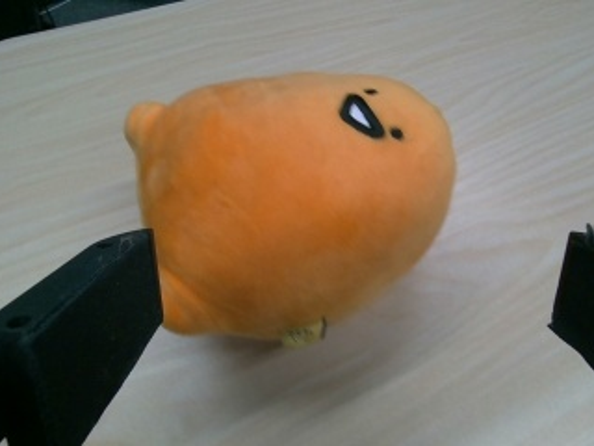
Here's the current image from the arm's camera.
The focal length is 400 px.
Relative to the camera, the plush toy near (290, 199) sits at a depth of 12 centimetres.
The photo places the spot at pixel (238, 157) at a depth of 13 centimetres.
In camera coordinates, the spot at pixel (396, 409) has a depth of 19 centimetres.
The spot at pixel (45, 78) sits 33 centimetres from the camera.
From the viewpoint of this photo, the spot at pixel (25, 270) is 23 centimetres away.
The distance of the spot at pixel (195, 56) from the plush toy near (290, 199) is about 27 centimetres.
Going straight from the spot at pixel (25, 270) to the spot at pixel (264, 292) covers 17 centimetres.
